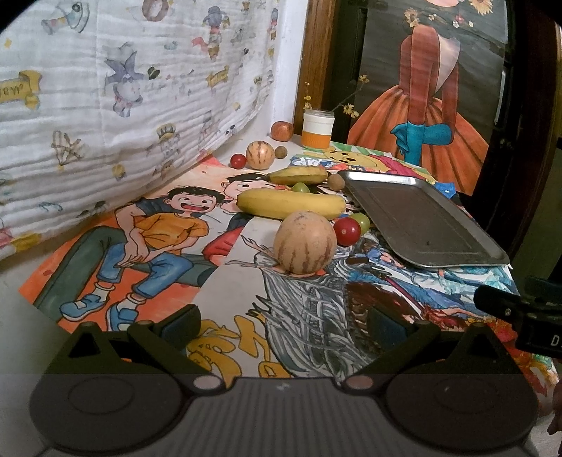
Which of the surface at (359, 334) or the surface at (119, 178) is the shorter distance from the camera? Answer in a sentence.
The surface at (359, 334) is nearer.
Say whether the surface at (268, 184) sits closer to the lens than the surface at (163, 97) does.
No.
How far is the surface at (411, 133) from me, looking through this camera? Answer in a sentence.
It's 85.0 centimeters away.
Quick one: depth of the surface at (321, 239)? Answer in a sentence.
I'd say 20.4 centimeters.
